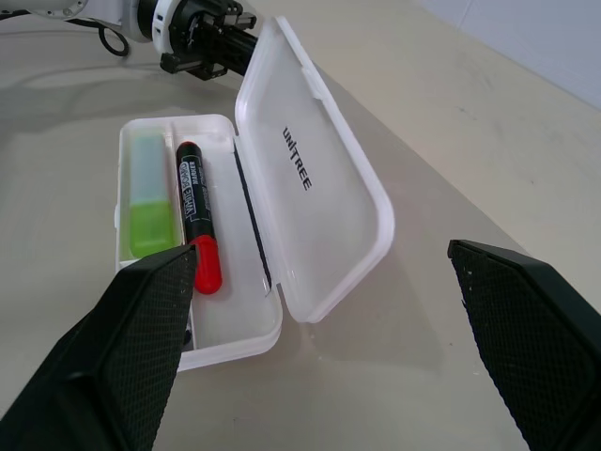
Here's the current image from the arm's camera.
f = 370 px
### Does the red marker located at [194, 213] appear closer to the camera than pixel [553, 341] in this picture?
No

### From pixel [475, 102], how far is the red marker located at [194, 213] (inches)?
16.3

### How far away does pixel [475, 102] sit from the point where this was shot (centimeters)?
48.5

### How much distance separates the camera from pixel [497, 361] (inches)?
3.1

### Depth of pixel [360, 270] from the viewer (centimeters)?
15.8

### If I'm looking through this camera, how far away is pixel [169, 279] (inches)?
3.2

